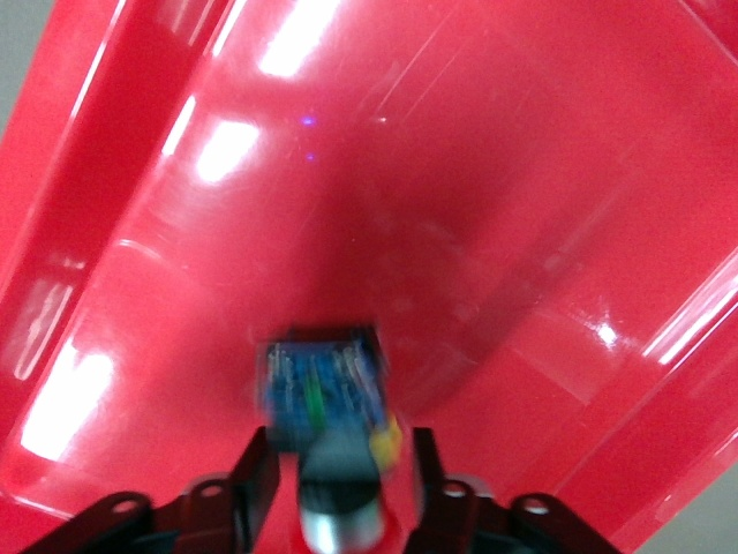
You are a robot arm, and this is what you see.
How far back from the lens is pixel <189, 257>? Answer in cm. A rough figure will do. 15 cm
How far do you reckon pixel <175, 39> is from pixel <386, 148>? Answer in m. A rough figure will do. 0.07 m
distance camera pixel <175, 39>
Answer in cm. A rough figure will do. 12 cm
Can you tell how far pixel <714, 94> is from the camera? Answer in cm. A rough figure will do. 15 cm
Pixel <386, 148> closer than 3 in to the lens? no
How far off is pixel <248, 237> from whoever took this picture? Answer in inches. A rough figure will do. 6 in
